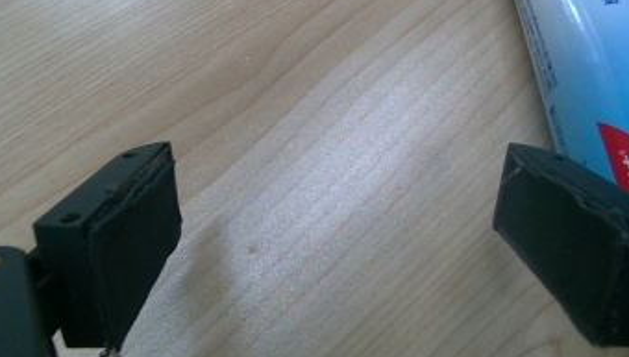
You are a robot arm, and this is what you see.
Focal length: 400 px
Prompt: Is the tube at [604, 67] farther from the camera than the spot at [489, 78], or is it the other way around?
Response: In this photo, of the tube at [604, 67] and the spot at [489, 78], the more distant one is the spot at [489, 78].

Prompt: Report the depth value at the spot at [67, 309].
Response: The camera sees the spot at [67, 309] at a depth of 6.8 centimetres.

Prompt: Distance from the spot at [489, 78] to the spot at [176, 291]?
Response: The real-world distance between the spot at [176, 291] and the spot at [489, 78] is approximately 12.8 centimetres.

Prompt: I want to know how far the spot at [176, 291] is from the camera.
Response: In camera coordinates, the spot at [176, 291] has a depth of 11.5 centimetres.

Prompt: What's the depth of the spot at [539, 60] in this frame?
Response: Relative to the camera, the spot at [539, 60] sits at a depth of 13.4 centimetres.

